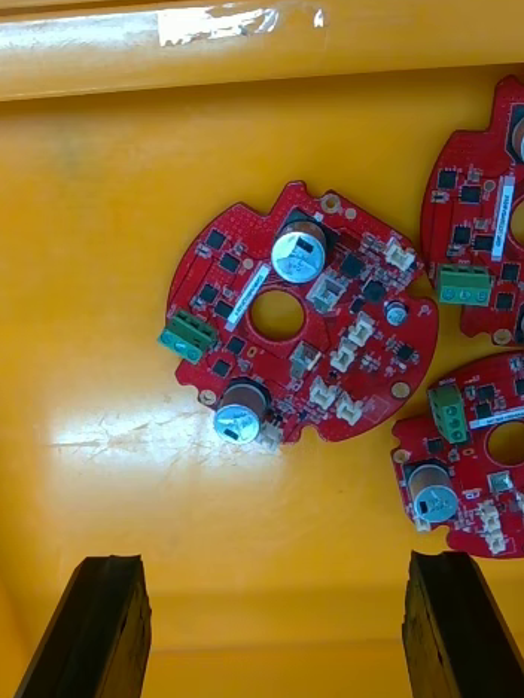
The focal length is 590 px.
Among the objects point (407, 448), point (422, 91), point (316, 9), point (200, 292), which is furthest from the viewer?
point (407, 448)

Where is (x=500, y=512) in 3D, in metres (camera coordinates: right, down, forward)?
(0.095, 0.065, 0.235)

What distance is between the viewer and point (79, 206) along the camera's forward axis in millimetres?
191

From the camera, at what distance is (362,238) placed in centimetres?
18.3

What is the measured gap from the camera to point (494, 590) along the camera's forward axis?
0.922 ft

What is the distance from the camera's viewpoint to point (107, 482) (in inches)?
9.98

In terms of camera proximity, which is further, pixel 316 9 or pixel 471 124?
pixel 471 124

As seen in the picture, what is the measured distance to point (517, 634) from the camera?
0.976ft

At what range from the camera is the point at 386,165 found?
180mm

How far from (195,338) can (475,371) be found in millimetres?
103

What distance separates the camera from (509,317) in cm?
19.7

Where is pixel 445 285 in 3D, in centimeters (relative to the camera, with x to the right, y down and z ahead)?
(5.9, -2.0, 18.4)

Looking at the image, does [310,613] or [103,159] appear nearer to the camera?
[103,159]

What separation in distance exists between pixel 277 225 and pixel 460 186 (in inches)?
2.33

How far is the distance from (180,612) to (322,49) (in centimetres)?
26.9

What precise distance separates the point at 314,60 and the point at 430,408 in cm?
15.3

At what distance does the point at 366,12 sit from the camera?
102 mm

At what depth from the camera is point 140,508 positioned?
10.25 inches

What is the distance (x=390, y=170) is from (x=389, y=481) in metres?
0.13

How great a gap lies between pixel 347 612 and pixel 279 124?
23.0 centimetres

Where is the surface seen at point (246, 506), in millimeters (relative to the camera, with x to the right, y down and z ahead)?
(-6, 67, 257)

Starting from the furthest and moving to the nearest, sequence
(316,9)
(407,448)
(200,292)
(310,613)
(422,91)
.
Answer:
1. (310,613)
2. (407,448)
3. (200,292)
4. (422,91)
5. (316,9)

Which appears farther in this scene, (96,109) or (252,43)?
(96,109)
